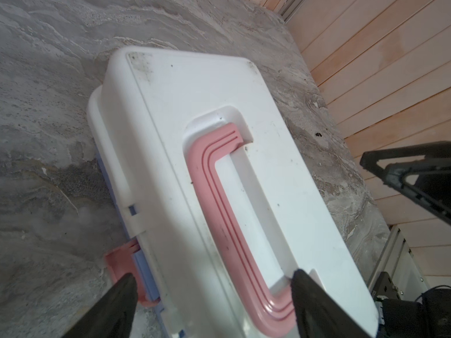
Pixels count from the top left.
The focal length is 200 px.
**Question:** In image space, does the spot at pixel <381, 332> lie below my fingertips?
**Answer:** Yes.

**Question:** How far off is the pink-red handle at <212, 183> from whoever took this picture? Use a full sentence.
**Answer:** The pink-red handle at <212, 183> lies at roughly 118 millimetres from the camera.

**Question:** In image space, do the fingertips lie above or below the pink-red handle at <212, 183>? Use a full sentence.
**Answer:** In the image, the fingertips are below the pink-red handle at <212, 183>.

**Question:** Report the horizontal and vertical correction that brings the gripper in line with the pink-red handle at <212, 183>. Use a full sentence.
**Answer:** Pointing the fingers straight at the pink-red handle at <212, 183> calls for a shift of 0 millimetres to the right and 28 millimetres up.

